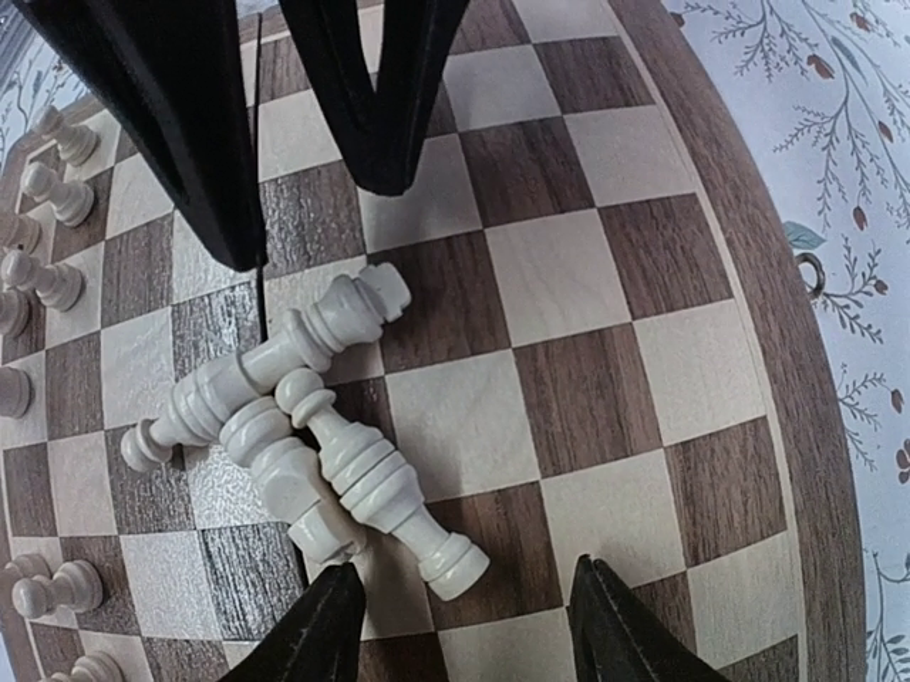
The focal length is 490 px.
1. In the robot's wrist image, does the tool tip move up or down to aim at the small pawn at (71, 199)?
Up
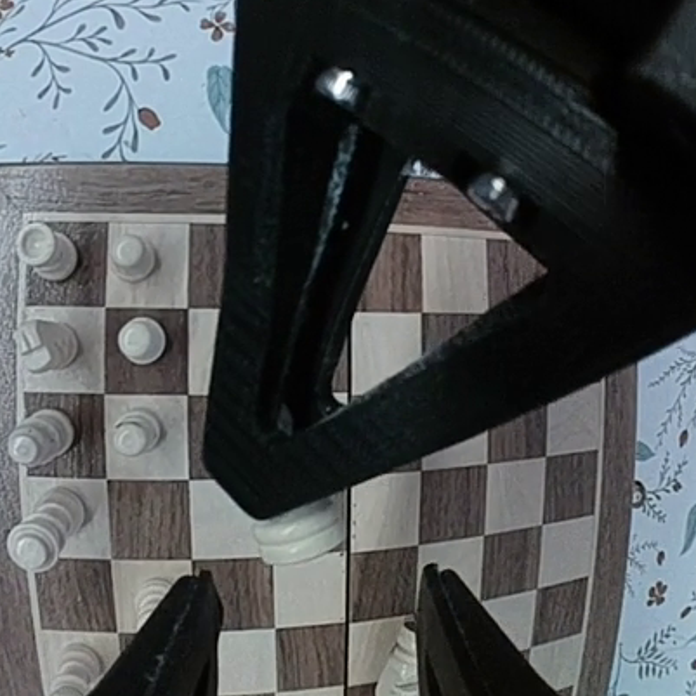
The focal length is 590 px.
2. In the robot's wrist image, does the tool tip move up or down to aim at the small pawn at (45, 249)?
Up
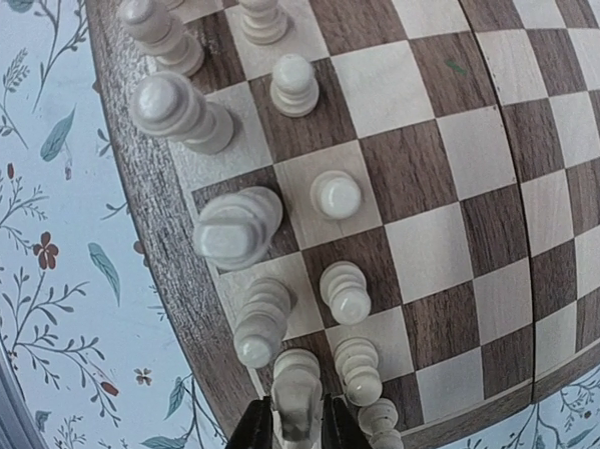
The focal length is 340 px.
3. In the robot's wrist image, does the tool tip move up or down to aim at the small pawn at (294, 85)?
Up
